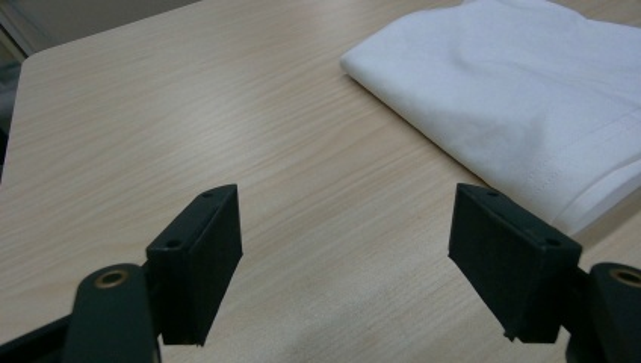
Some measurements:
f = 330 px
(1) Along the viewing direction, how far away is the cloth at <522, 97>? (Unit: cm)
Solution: 17.6
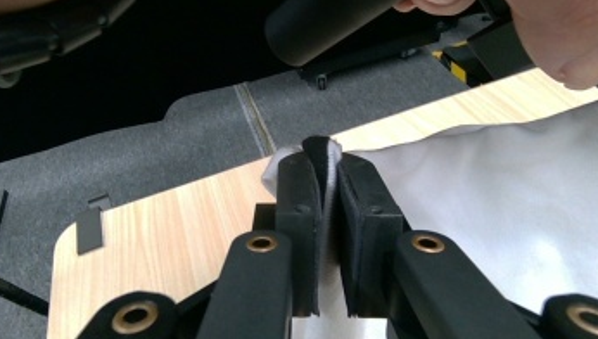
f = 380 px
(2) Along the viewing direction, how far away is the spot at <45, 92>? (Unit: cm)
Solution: 108.6
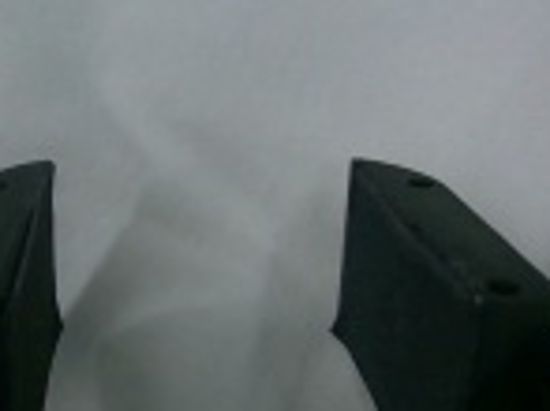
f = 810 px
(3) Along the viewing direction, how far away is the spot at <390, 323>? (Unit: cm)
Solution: 8.7
